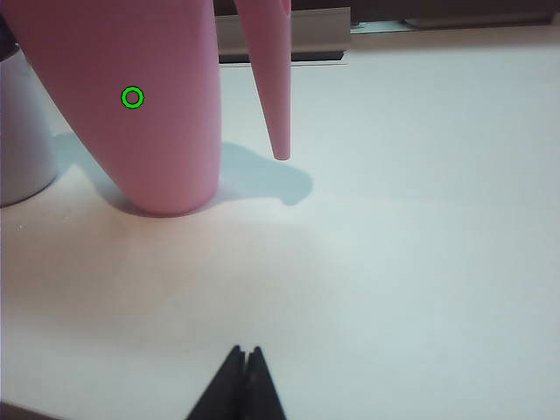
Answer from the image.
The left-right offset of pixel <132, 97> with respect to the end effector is 91 millimeters to the left.
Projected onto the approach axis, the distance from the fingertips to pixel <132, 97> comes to 188 millimeters.
